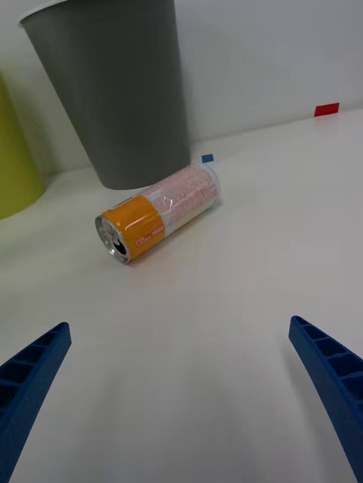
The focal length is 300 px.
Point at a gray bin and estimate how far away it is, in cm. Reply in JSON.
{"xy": [121, 90], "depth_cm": 36.3}
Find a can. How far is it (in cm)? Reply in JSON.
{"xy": [159, 213], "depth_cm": 27.8}
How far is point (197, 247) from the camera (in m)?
0.288
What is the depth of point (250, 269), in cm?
24.6
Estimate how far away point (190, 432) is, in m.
0.152
